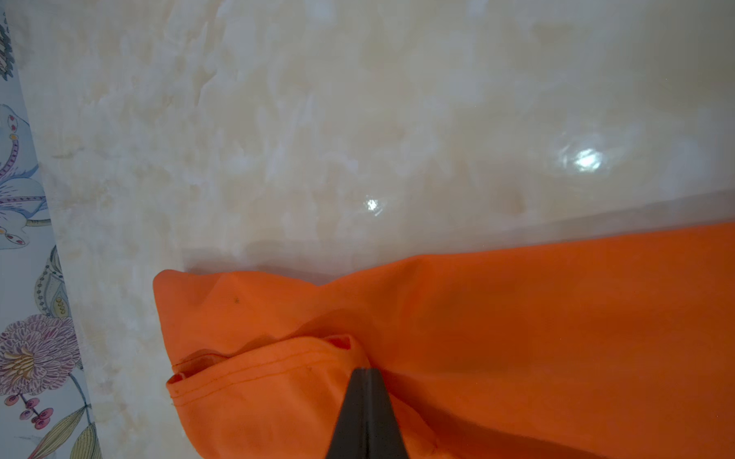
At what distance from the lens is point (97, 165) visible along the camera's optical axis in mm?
256

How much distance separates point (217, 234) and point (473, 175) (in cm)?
16.2

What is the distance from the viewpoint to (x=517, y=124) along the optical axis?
97 millimetres

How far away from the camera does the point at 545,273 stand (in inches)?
3.59

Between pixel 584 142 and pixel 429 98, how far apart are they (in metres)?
0.055

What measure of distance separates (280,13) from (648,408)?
8.08 inches

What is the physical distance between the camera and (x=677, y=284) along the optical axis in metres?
0.076

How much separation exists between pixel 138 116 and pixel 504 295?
0.896 ft

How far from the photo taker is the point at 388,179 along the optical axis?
0.122m

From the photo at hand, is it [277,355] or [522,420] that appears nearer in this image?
[522,420]

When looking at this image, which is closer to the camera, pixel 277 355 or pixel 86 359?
pixel 277 355

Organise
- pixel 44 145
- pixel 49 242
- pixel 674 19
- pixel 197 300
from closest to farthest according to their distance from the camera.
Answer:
pixel 674 19
pixel 197 300
pixel 44 145
pixel 49 242

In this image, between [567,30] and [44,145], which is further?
[44,145]

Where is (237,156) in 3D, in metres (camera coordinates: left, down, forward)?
(0.078, -0.041, 0.166)

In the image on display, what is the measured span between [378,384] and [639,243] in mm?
87

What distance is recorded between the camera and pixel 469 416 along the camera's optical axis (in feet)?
0.335

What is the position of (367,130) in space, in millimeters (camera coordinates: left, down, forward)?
(0, -42, 124)

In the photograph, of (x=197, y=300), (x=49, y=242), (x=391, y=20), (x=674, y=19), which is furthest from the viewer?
(x=49, y=242)

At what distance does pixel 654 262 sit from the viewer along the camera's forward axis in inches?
3.10

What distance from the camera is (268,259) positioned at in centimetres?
16.3

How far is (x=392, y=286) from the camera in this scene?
11.2cm

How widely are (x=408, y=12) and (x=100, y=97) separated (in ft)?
0.915

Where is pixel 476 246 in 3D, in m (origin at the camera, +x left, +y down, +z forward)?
(-0.043, 0.006, 0.108)
